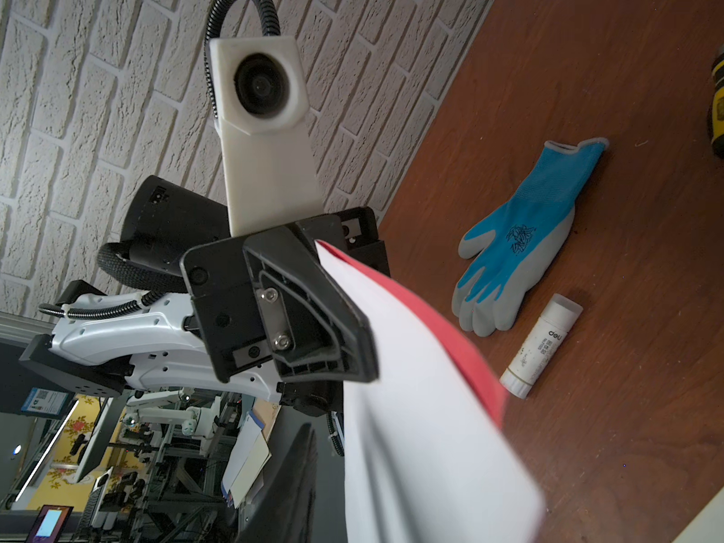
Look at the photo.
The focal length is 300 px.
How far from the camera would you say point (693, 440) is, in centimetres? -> approx. 20.9 cm
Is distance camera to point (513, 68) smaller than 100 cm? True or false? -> true
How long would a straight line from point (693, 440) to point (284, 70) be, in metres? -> approx. 0.321 m
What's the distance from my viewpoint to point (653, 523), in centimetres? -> approx. 21.2 cm
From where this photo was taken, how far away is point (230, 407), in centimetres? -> approx. 118.1 cm
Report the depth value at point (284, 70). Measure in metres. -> approx. 0.124 m
